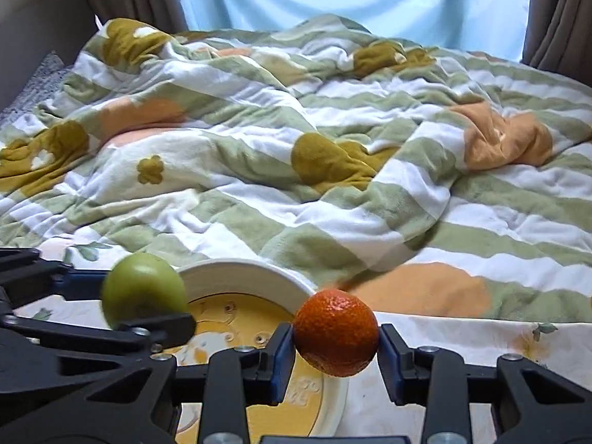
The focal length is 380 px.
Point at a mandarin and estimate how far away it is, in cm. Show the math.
Pixel: (335, 328)
Edges: (302, 304), (370, 361)
Apparent size = √((370 − 302)² + (361 − 304)²) = 89 px
True size ≈ 3.1 cm
Depth = focal length × true size / apparent size = 380 × 3.1 / 89 = 13.2 cm
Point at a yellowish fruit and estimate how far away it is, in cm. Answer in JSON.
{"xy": [142, 286], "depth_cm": 17.8}
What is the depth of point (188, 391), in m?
0.09
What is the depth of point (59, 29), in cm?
102.9
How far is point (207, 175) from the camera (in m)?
0.68
